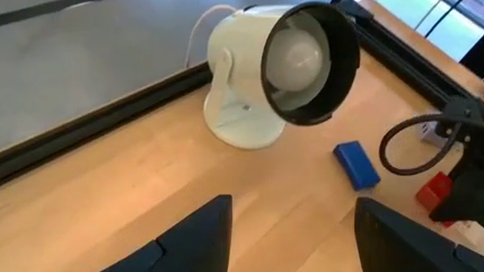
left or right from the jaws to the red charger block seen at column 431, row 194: right
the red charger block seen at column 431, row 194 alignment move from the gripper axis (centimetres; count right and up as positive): [21, -16]
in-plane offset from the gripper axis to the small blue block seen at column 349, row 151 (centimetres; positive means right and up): [10, -11]
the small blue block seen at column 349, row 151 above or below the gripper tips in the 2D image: above
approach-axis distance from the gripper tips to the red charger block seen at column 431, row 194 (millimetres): 315
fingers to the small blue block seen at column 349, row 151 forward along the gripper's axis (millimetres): 339
